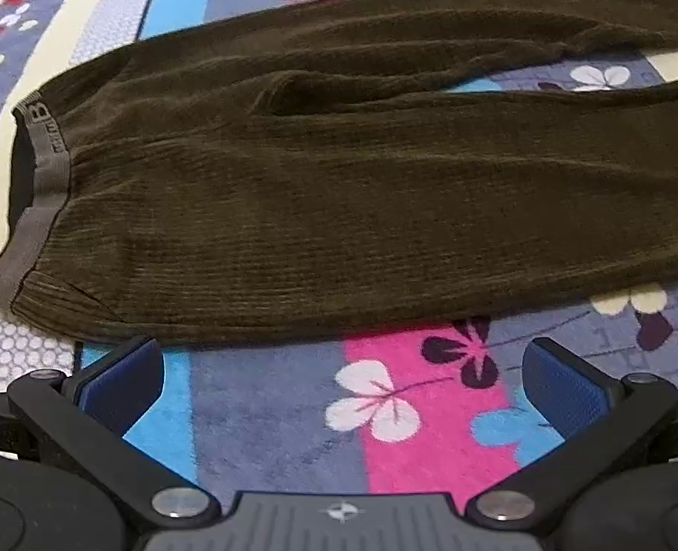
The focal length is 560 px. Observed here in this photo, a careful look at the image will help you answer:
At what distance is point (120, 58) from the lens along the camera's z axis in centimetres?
60.3

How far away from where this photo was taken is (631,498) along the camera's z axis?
6.0 cm

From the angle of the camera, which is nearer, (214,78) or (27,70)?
(214,78)

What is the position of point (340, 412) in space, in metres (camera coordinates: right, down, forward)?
(0.001, 0.096, 0.377)

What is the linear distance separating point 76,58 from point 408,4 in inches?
18.55

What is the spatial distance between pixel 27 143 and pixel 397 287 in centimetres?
44.2

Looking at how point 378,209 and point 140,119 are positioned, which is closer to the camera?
point 378,209

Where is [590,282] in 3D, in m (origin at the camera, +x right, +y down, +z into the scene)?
(0.187, 0.009, 0.384)

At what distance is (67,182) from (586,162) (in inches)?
19.33

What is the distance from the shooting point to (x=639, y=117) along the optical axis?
18.75 inches

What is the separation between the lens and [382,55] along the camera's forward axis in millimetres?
548

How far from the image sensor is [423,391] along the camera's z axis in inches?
14.80

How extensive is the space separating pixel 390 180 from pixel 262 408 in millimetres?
218

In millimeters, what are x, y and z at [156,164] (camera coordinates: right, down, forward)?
(-173, -102, 495)

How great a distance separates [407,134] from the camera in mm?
493

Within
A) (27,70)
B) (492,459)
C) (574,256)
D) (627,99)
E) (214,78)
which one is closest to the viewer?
(492,459)

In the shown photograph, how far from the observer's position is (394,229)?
43.8cm

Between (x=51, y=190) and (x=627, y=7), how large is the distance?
0.73 metres

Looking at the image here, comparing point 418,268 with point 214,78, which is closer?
point 418,268

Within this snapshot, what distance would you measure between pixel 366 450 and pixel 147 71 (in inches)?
19.67

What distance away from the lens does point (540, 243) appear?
41.6 centimetres

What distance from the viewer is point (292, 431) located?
1.224ft

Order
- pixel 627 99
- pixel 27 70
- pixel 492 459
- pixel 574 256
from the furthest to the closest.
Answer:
pixel 27 70 → pixel 627 99 → pixel 574 256 → pixel 492 459
